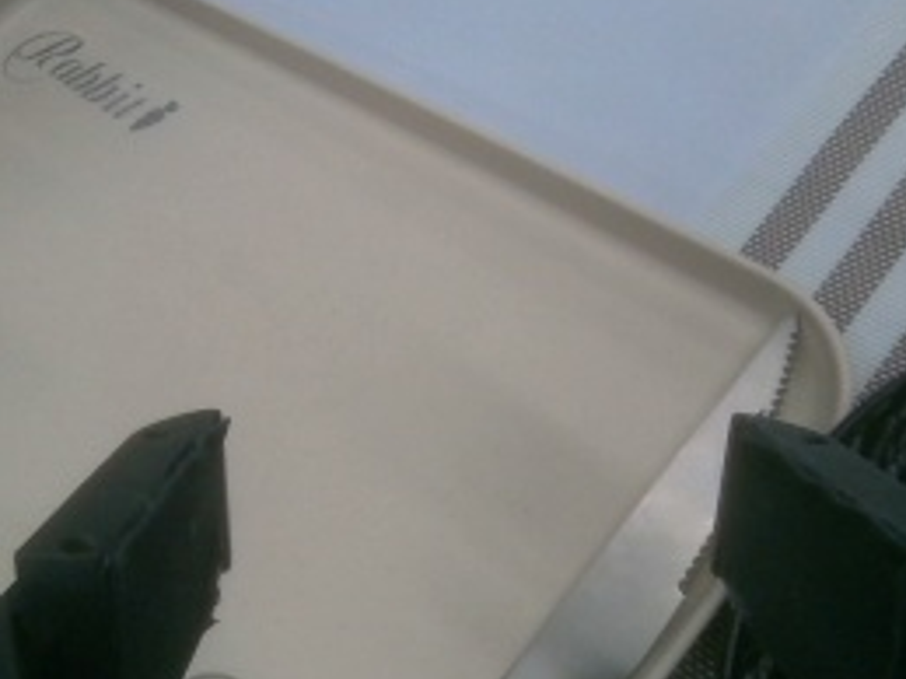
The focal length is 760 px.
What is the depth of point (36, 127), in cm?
29.5
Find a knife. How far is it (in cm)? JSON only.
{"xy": [585, 652], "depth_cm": 16.8}
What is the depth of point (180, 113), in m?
0.281
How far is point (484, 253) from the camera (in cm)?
22.4
